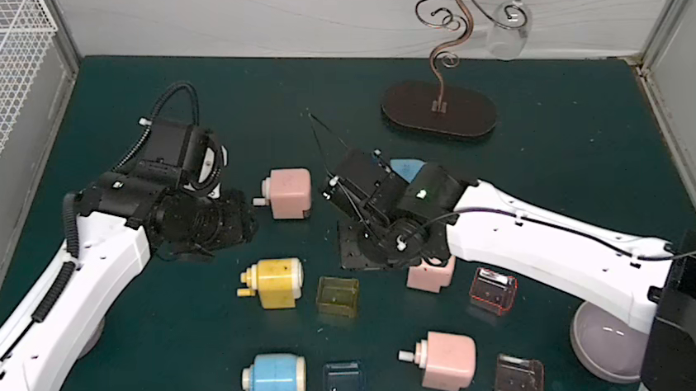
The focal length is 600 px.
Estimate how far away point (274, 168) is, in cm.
97.2
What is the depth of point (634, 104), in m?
1.185
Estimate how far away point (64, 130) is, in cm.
113.7
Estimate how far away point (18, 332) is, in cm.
44.8
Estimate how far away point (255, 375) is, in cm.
76.6
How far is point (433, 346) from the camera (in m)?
0.797
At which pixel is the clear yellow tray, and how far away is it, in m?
(338, 298), 0.916 m
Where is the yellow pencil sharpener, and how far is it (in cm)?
(277, 283), 85.6 cm
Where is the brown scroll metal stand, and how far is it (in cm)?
(437, 107), 113.6 cm
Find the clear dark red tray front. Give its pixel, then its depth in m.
(519, 380), 0.834 m
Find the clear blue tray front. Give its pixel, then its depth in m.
(344, 388), 0.835 m
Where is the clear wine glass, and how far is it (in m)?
(505, 39), 1.028 m
